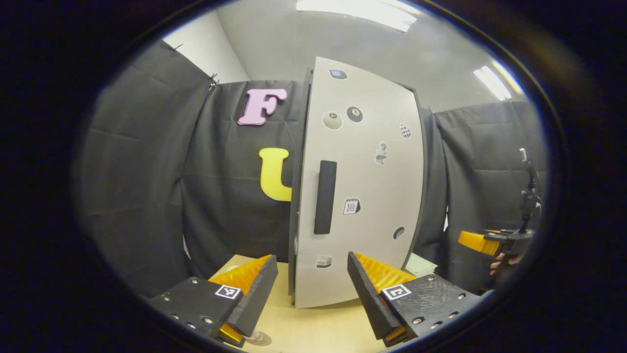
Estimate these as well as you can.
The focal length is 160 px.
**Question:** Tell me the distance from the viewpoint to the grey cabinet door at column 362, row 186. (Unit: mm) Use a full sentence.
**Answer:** The camera sees the grey cabinet door at column 362, row 186 at a depth of 396mm.

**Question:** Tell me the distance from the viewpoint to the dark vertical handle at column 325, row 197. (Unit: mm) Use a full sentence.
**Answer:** The z-distance from the camera to the dark vertical handle at column 325, row 197 is 357mm.

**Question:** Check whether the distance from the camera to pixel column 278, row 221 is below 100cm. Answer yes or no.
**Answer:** Yes.

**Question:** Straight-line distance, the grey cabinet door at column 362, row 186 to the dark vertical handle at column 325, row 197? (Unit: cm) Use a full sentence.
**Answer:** The actual distance between the grey cabinet door at column 362, row 186 and the dark vertical handle at column 325, row 197 is close to 11.1cm.

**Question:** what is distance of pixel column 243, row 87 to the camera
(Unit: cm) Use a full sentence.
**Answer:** In camera coordinates, pixel column 243, row 87 has a depth of 86.0cm.

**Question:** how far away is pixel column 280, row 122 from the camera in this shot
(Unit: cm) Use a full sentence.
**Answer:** Relative to the camera, pixel column 280, row 122 sits at a depth of 87.3cm.

